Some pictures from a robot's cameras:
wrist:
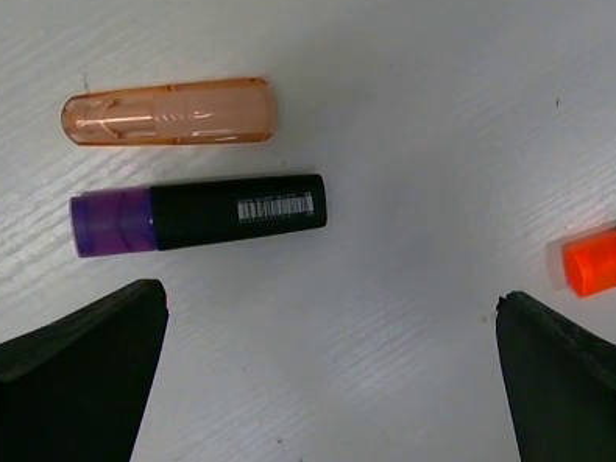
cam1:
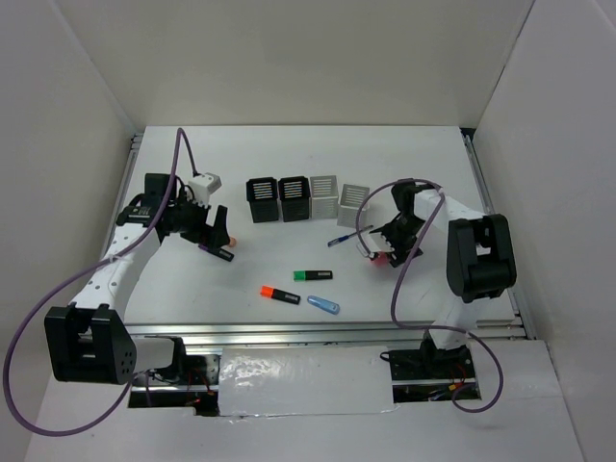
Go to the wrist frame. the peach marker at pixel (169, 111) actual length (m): 0.086
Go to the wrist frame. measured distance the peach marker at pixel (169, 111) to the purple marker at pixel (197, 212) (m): 0.043
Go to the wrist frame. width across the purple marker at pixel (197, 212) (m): 0.027
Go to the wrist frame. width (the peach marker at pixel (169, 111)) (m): 0.025
